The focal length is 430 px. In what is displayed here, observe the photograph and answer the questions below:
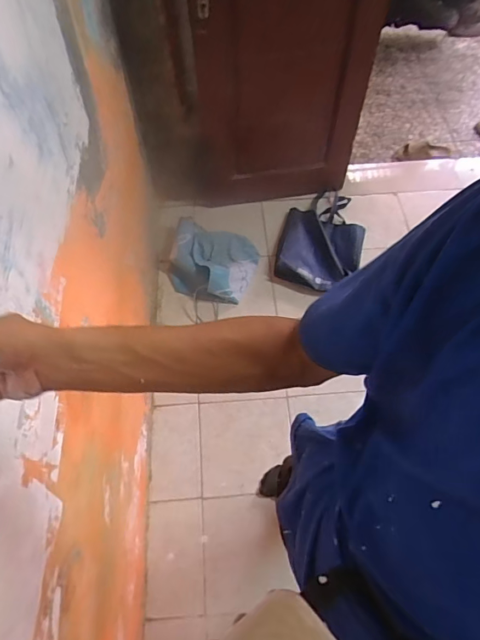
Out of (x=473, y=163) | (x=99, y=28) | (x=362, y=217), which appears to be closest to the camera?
(x=99, y=28)

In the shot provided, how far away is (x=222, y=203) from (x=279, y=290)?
0.497 m

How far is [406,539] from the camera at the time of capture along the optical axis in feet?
1.204

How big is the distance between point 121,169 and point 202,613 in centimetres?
144.7

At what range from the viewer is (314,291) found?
1.653 metres

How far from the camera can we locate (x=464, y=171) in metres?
2.065

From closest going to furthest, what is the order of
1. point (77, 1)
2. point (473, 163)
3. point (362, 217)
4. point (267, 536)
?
point (77, 1)
point (267, 536)
point (362, 217)
point (473, 163)

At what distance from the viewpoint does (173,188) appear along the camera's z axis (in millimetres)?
1751

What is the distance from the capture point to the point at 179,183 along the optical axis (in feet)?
5.722

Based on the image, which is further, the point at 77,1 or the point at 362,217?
the point at 362,217

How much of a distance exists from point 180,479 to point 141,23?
135.5cm

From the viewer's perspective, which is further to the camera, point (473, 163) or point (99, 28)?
point (473, 163)

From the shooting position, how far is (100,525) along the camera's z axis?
83.1 cm

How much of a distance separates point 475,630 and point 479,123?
257.1 centimetres

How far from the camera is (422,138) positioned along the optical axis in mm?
2218

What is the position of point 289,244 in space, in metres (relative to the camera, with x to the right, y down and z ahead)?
(0.196, -0.301, 1.722)

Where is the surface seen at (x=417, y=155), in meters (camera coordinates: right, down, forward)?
(0.868, -0.804, 2.104)

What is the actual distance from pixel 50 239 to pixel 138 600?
0.935m

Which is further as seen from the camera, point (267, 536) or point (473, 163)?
point (473, 163)

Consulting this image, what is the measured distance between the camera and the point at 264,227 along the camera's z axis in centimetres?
179.6

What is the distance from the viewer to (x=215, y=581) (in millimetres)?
1192

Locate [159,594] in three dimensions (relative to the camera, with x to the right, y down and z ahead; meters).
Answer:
(-0.222, 0.752, 1.182)

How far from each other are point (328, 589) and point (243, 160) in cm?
154.8
